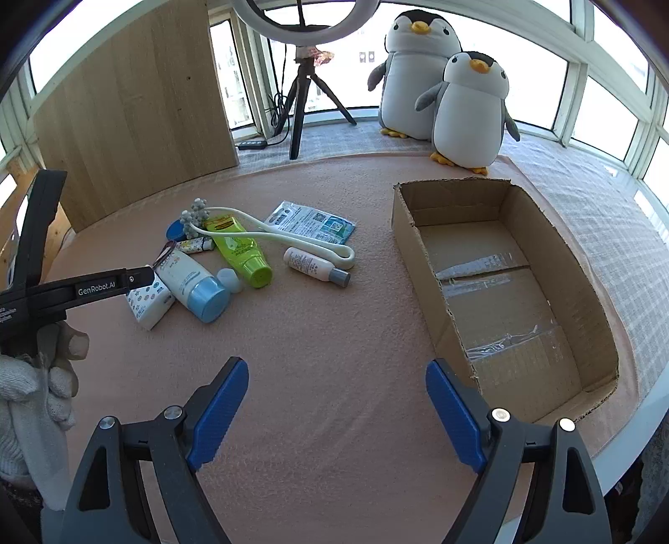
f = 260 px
[request] Could you estimate how far the spot at (x=267, y=467) is from the camera? Give it in cm.
[reply] Roughly 17.0 cm.
[request] Check the photo: how much farther is the spot at (x=288, y=308) than the spot at (x=460, y=473)? Give it in cm.
[reply] 9.8 cm more distance.
[request] checking depth order, the spot at (x=470, y=152) or the spot at (x=246, y=457) nearer the camera?
[reply] Pretty sure it's the spot at (x=246, y=457).
[request] Along the viewing direction, how far away is the spot at (x=415, y=112)? Give it in cm.
[reply] The camera is 37.5 cm from the spot at (x=415, y=112).
[request] Depth of the spot at (x=190, y=201) from the viewer? Give it in cm.
[reply] 38.5 cm or so.
